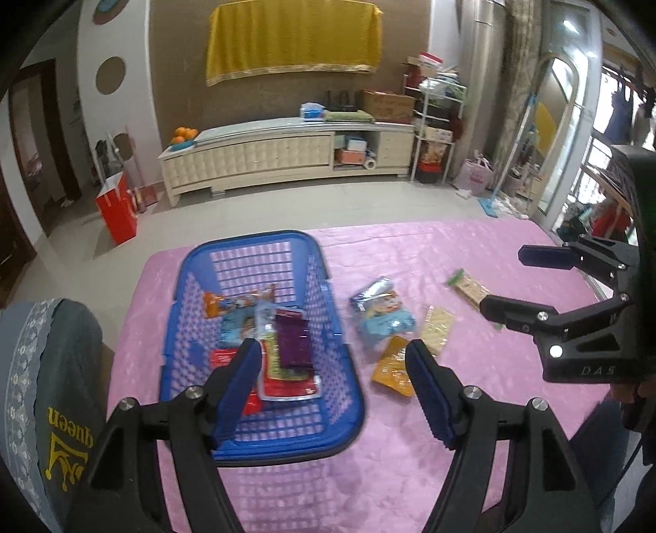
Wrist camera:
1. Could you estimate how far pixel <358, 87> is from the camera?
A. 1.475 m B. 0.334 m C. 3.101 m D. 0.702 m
A. 1.475 m
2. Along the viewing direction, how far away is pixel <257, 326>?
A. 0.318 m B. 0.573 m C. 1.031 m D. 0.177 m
A. 0.318 m
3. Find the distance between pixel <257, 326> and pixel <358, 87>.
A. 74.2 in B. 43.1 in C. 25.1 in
A. 74.2 in
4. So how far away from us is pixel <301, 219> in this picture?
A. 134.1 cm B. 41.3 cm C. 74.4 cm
A. 134.1 cm
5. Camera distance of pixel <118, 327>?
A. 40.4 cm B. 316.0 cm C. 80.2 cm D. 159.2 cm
C. 80.2 cm
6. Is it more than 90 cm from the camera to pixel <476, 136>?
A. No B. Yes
B. Yes
